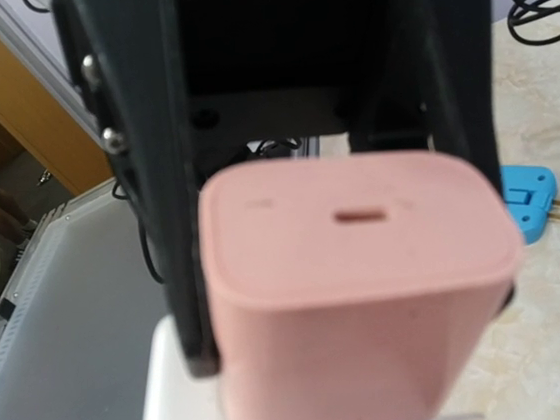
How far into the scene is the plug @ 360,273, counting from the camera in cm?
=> roughly 5.7 cm
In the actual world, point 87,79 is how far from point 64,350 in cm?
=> roughly 58.2 cm
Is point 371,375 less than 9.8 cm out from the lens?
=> yes
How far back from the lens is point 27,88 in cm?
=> roughly 150.5 cm
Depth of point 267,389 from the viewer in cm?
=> roughly 6.6 cm
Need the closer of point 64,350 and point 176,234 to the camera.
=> point 176,234
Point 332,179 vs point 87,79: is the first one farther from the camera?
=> no
